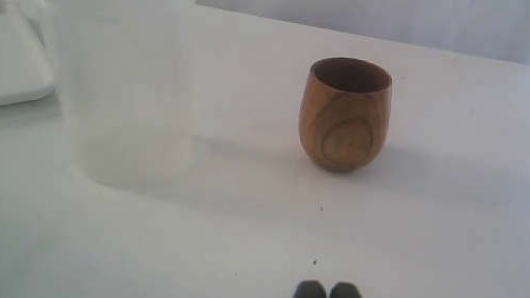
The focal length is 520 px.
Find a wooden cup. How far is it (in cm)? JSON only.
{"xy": [346, 114], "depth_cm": 38.8}
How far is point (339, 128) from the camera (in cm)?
39.7
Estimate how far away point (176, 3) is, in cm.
32.3
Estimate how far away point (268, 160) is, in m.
0.444
